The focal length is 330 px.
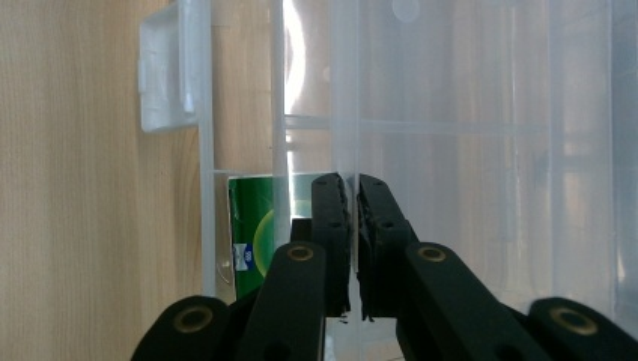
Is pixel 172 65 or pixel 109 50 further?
pixel 109 50

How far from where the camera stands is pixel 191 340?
51 millimetres

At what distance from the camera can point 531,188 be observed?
0.212 metres

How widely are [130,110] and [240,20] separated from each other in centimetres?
11.2

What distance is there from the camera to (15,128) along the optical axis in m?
0.215

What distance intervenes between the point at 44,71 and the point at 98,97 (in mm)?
35

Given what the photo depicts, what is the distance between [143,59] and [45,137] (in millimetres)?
95

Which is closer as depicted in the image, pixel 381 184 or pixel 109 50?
pixel 381 184

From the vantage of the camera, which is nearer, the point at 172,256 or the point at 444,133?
the point at 444,133

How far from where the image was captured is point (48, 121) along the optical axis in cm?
22.1

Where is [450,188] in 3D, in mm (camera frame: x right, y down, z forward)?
(78, 5, 192)

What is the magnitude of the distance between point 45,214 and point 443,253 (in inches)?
10.16

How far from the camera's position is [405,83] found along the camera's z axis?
181mm

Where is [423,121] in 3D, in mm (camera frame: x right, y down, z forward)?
(59, -33, 185)

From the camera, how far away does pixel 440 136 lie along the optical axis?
0.188 meters

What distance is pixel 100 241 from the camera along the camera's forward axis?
0.229 meters

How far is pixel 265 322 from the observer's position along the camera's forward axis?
5.2cm

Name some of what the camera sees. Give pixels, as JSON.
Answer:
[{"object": "clear box", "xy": [467, 151]}]
